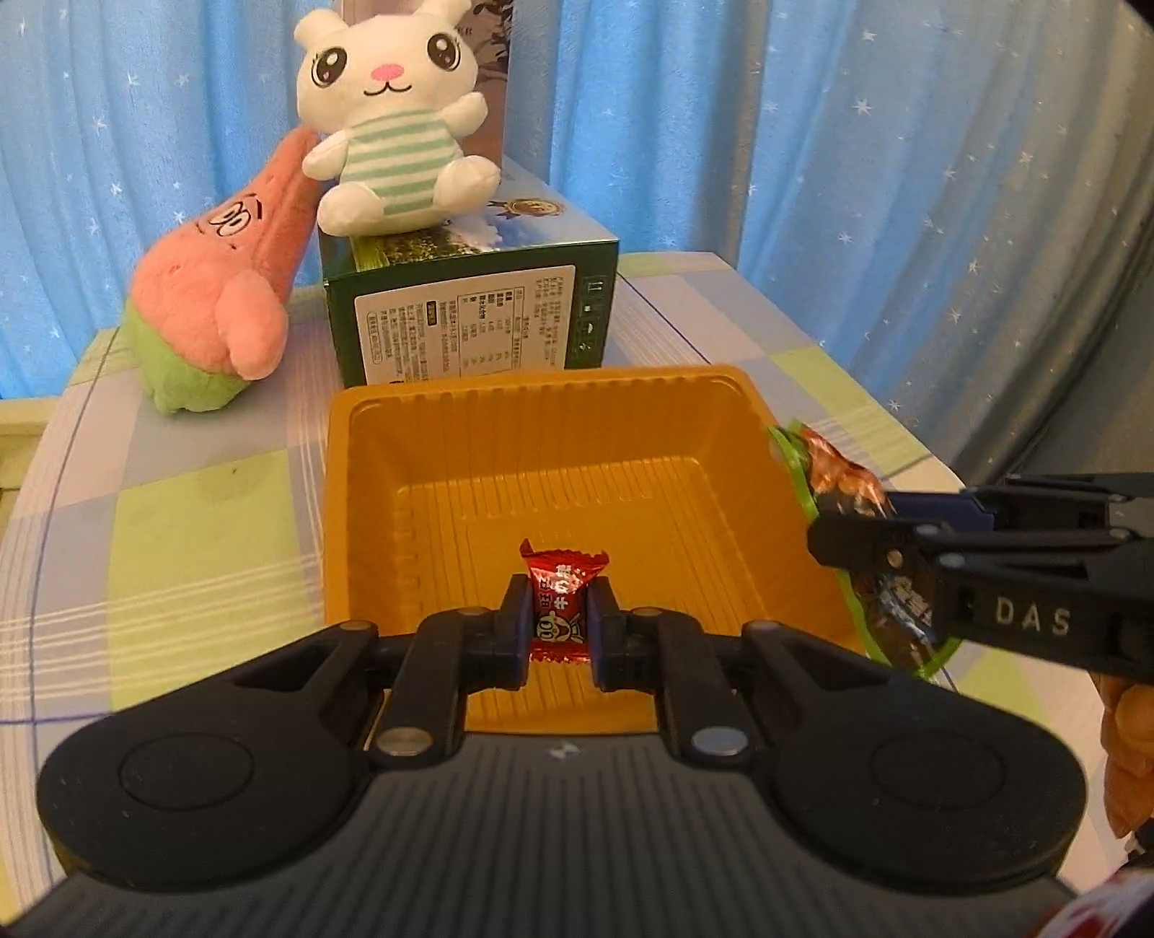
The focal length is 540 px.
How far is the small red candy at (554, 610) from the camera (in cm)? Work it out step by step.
Real span ≈ 3.2 cm
Endpoints: (546, 661), (565, 550)
Apparent span = √((565 − 546)² + (661 − 550)²) = 113 px
Distance from the camera = focal length × real span / apparent span = 540 × 3.2 / 113 = 15.3 cm
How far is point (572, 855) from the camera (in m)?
0.042
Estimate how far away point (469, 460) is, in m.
0.341
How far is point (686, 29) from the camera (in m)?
0.484
